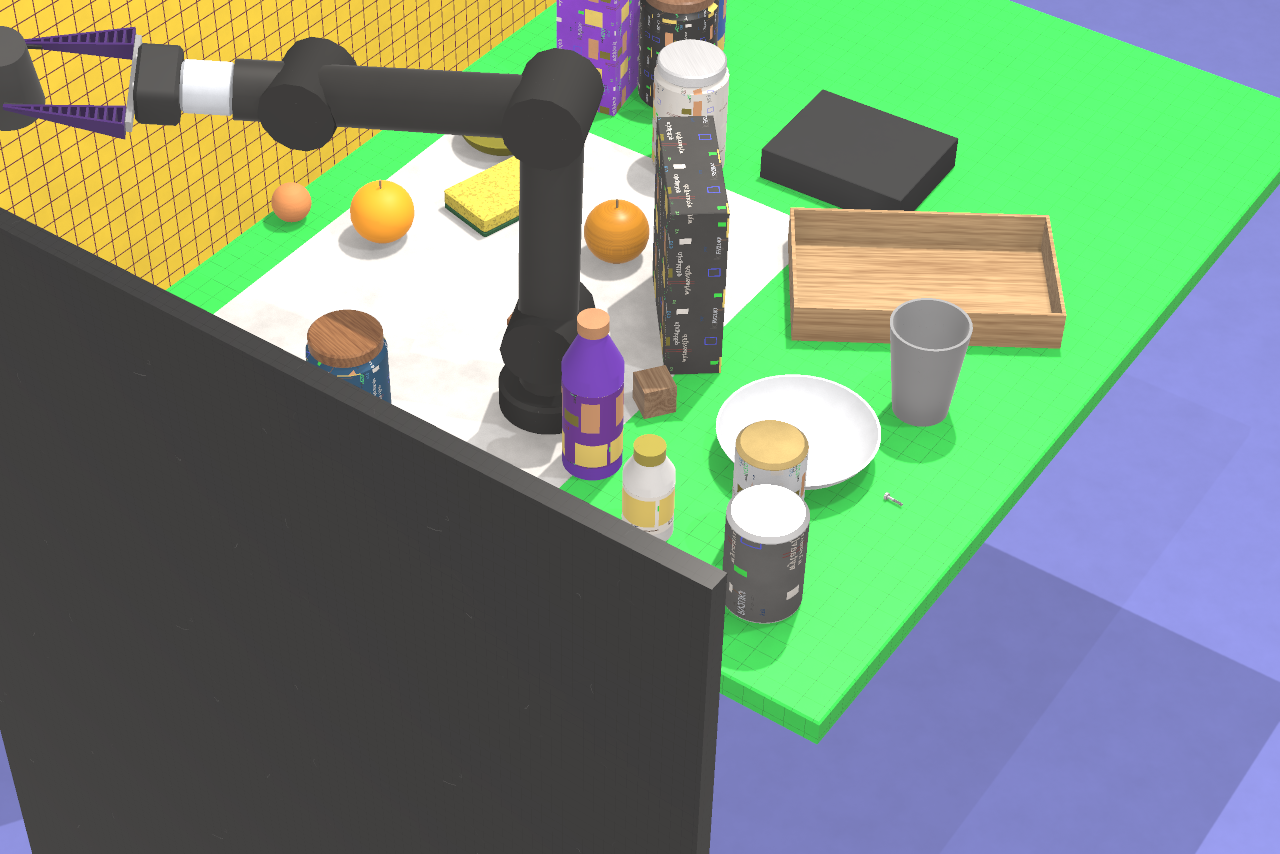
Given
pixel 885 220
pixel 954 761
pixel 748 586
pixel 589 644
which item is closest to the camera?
pixel 589 644

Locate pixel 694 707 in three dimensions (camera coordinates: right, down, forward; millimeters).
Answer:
(40, 208, 1724)

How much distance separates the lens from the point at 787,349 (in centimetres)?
236.9

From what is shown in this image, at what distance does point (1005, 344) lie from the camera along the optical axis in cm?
237.5

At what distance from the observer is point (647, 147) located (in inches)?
103.25

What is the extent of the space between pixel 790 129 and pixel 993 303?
1.076ft

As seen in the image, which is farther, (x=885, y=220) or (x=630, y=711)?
(x=885, y=220)

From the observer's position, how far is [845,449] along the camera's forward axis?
2.251m

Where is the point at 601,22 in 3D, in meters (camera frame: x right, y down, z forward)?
(-0.043, -0.451, 2.588)

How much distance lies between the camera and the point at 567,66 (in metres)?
2.046

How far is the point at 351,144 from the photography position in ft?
9.846

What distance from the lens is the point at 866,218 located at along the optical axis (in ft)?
8.121

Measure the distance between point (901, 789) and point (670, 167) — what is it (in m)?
1.171

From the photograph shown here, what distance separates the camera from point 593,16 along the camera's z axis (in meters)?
2.587

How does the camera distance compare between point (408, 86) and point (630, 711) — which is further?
point (408, 86)

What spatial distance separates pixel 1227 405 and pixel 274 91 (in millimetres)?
2012

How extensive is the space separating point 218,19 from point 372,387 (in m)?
0.699
